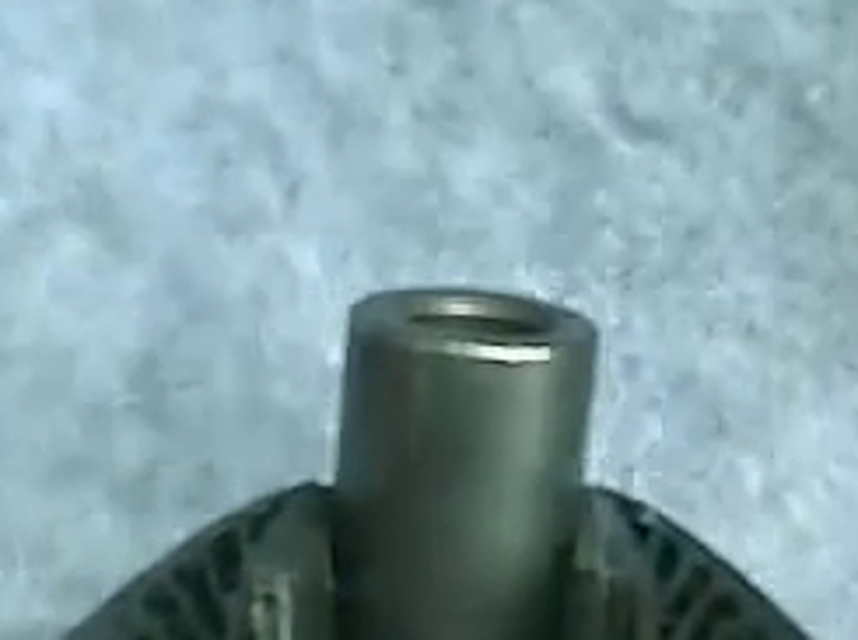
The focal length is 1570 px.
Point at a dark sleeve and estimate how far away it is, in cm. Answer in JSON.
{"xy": [464, 515], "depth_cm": 10.8}
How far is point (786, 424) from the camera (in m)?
0.151
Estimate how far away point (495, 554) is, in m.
0.108
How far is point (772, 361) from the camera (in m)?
0.150
